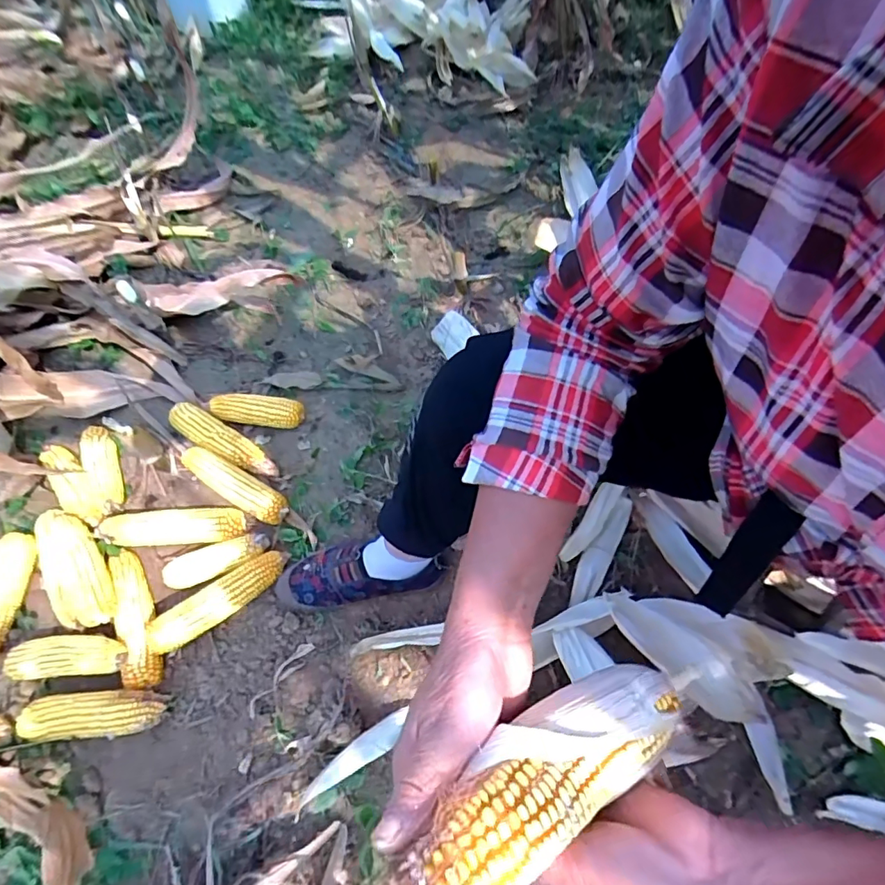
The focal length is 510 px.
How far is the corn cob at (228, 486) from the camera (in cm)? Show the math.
Edges: (181, 454), (285, 516)
True size ≈ 20.1 cm
Apparent size = √((285 − 181)² + (516 − 454)²) = 121 px
Distance from the camera = focal length × true size ÷ apparent size = 510 × 20.1 ÷ 121 = 84.7 cm
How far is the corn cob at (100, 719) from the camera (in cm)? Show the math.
Edges: (15, 720), (167, 710)
True size ≈ 20.5 cm
Apparent size = √((167 − 15)² + (720 − 710)²) = 152 px
Distance from the camera = focal length × true size ÷ apparent size = 510 × 20.5 ÷ 152 = 68.8 cm
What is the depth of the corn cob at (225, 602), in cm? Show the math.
Edges: (148, 645), (286, 558)
True size ≈ 23.8 cm
Apparent size = √((286 − 148)² + (645 − 558)²) = 163 px
Distance from the camera = focal length × true size ÷ apparent size = 510 × 23.8 ÷ 163 = 74.5 cm
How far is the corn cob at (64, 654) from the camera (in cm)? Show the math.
Edges: (3, 661), (126, 652)
True size ≈ 17.2 cm
Apparent size = √((126 − 3)² + (661 − 652)²) = 123 px
Distance from the camera = focal length × true size ÷ apparent size = 510 × 17.2 ÷ 123 = 71.3 cm
